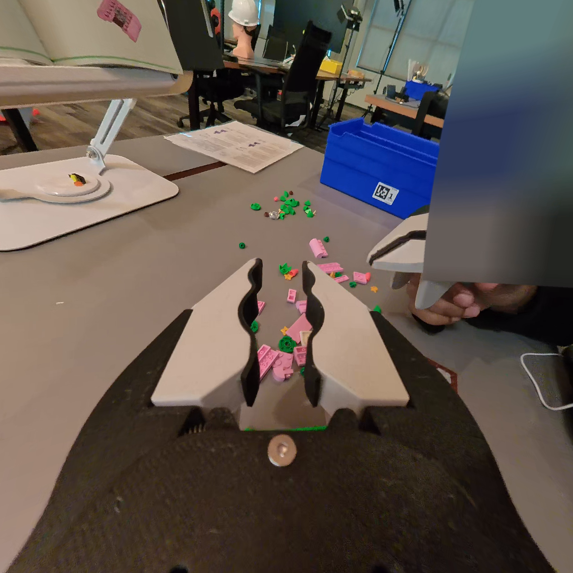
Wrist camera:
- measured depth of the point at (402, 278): 20.0 centimeters
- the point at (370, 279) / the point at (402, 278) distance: 11.8 centimeters
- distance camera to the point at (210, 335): 8.3 centimeters
